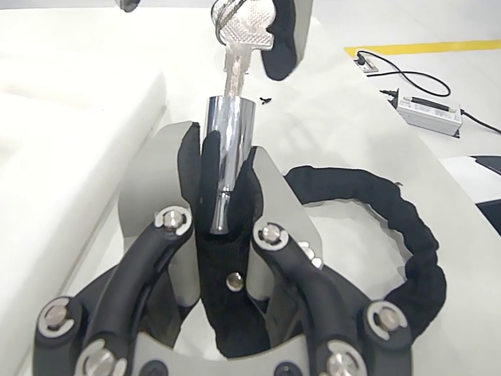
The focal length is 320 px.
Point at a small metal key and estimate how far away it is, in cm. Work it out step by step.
Pixel: (243, 11)
Opposite edges: (217, 37), (273, 37)
Size in pixels = 273 - 217 = 56 px
Real size ~ 2.1 cm
Distance from the camera = focal length * real size / size in pixels = 320 * 2.1 / 56 = 12.0 cm
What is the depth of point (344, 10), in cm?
212.9
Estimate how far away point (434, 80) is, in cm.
158.6
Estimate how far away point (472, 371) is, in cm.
18.4
